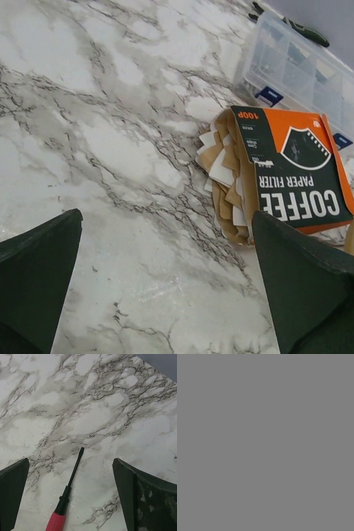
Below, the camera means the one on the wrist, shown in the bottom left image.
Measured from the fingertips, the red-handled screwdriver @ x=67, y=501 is 0.100 meters away.
